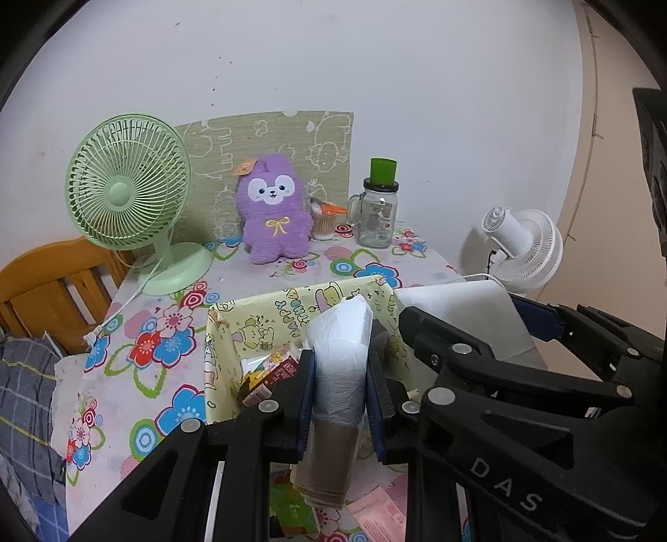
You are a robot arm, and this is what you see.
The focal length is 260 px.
Input: Who's farther from the camera here, the spot at 289,307 or the spot at 255,227? Use a full sentence.
Output: Between the spot at 255,227 and the spot at 289,307, the one that lies farther from the camera is the spot at 255,227.
Input: Estimate depth: the spot at 429,308. Report lengths in centimeters. Use a full sentence.
Output: The photo places the spot at 429,308 at a depth of 11.7 centimetres.
Input: How distant is the spot at 289,307 from the spot at 429,308? Report lengths in centimeters. Use a full sentence.
Output: The estimated distance from the spot at 289,307 to the spot at 429,308 is 18.0 centimetres.
Input: Depth of the spot at 362,221 from the viewer? Report lengths in centimeters. Use a full sentence.
Output: From the look of it, the spot at 362,221 is 51.1 centimetres from the camera.
Input: delta depth the spot at 553,289 vs the spot at 332,71? Report lengths in centimeters. Use a full sentence.
Output: The front-to-back separation from the spot at 332,71 back to the spot at 553,289 is 53.1 centimetres.
